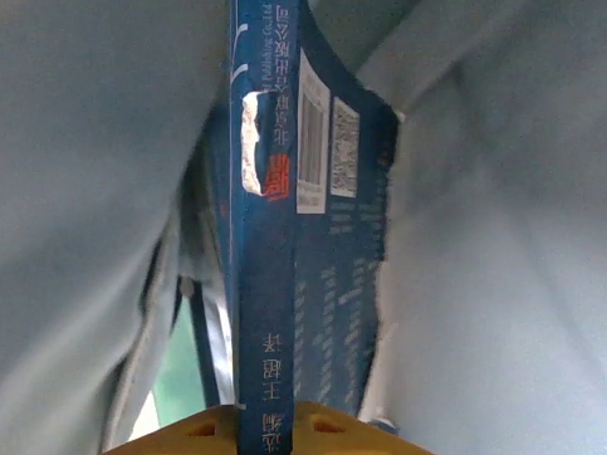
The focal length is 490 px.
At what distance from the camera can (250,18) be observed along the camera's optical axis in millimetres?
66

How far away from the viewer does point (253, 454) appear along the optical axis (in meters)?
0.07

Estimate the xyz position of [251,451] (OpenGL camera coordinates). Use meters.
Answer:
(-0.007, -0.033, -0.069)

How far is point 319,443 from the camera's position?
74 mm

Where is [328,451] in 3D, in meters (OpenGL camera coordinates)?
(0.004, -0.033, -0.071)

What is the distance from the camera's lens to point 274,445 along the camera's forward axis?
0.07 m

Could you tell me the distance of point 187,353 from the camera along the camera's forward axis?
34.0 centimetres

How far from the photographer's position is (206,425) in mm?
80

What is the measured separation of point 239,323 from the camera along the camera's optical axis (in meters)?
0.07

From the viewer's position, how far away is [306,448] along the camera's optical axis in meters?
0.07

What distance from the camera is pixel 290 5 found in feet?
0.22

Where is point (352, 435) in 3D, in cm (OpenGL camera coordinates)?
(0.8, -3.3, -7.7)
